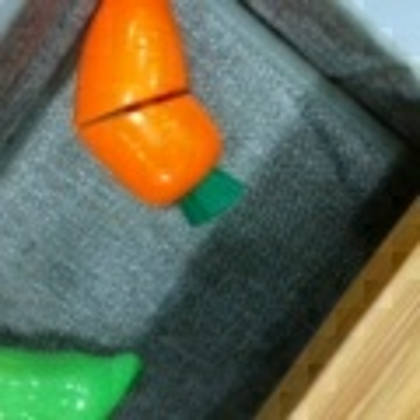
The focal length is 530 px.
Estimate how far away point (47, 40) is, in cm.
15.0
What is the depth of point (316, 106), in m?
0.18
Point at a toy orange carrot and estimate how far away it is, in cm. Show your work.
Location: (134, 110)
Edge pixels: (85, 137), (189, 97)
Apparent span = √((189 - 85)² + (137 - 97)²) = 111 px
Real span ≈ 3.2 cm
Depth = focal length × real span / apparent span = 530 × 3.2 / 111 = 15.3 cm
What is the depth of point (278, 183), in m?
0.19
